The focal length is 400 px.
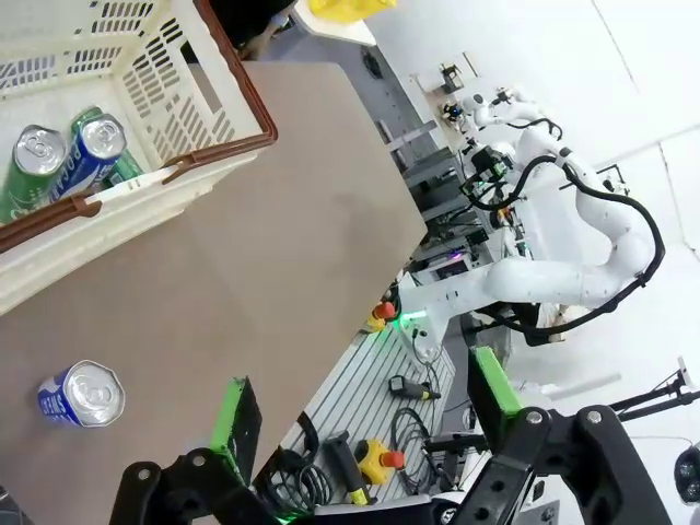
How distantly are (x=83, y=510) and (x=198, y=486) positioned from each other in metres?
0.359

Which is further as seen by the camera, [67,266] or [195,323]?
[195,323]

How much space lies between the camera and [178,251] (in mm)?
498

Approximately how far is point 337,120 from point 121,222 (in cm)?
74.9

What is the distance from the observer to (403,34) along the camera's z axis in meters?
3.940

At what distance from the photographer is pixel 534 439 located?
0.291 ft

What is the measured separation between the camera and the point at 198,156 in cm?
29.9

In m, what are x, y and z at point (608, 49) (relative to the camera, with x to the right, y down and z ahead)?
(2.736, -2.318, 3.108)

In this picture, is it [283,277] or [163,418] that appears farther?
[283,277]

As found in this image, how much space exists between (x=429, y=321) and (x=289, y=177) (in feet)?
1.955

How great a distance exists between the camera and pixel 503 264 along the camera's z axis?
3.130ft

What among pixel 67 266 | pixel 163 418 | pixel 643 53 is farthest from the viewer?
pixel 643 53

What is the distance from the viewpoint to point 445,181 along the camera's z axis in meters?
3.009

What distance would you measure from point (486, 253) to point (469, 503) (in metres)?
3.183

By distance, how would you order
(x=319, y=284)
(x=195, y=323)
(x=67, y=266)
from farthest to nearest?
(x=319, y=284) → (x=195, y=323) → (x=67, y=266)

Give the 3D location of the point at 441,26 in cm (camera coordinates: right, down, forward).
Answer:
(100.6, -267.4, 375.3)

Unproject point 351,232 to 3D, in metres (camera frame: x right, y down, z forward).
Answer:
(0.003, -0.078, 0.859)

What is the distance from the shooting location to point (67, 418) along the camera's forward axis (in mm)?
238

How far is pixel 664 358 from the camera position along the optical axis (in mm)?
2477

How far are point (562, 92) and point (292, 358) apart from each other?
4.294 meters

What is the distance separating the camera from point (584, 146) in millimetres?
3682

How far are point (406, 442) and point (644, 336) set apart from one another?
120.52 inches

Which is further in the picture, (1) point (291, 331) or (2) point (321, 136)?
(2) point (321, 136)
